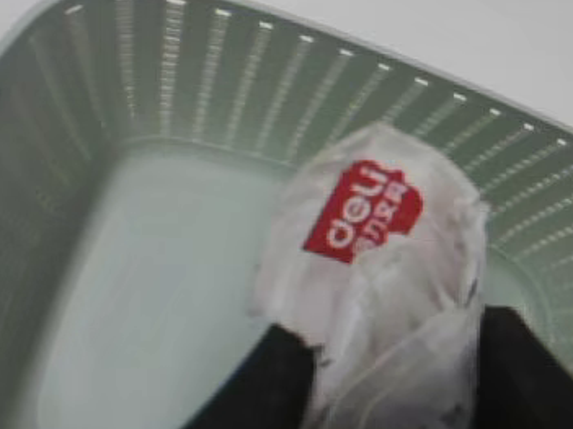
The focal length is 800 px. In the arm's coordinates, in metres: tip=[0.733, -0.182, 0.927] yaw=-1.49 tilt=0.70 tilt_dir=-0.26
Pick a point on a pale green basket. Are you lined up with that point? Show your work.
Pale green basket: pixel (190, 51)
Where the gripper would land if it went straight down: (399, 376)
Error right in the picture ≈ -0.031 m
Error up in the picture ≈ 0.089 m
Picture right, in the arm's axes = (cos(yaw), sin(yaw)) = (cos(-1.49), sin(-1.49)) = (0.081, -0.997)
Picture up, in the arm's axes = (-sin(yaw), cos(yaw)) = (0.997, 0.081)
Move = error right × picture right + error up × picture up = -0.031 × (0.081, -0.997) + 0.089 × (0.997, 0.081) = (0.086, 0.038) m
New position = tip + move = (0.733, -0.182) + (0.086, 0.038) = (0.819, -0.144) m
Length of the move = √(0.086² + 0.038²) = 0.094 m
Lined up (within 0.02 m)? 0.094 ≥ 0.02, so no
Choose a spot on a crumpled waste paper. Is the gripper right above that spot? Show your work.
Crumpled waste paper: pixel (376, 256)
Where the gripper would land if it went straight down: (399, 376)
Error right in the picture ≈ -0.008 m
Error up in the picture ≈ 0.016 m
Picture right, in the arm's axes = (cos(yaw), sin(yaw)) = (cos(-1.49), sin(-1.49)) = (0.081, -0.997)
Picture up, in the arm's axes = (-sin(yaw), cos(yaw)) = (0.997, 0.081)
Move = error right × picture right + error up × picture up = -0.008 × (0.081, -0.997) + 0.016 × (0.997, 0.081) = (0.015, 0.009) m
New position = tip + move = (0.733, -0.182) + (0.015, 0.009) = (0.748, -0.173) m
Length of the move = √(0.015² + 0.009²) = 0.017 m
Lined up (within 0.02 m)? 0.017 < 0.02, so yes
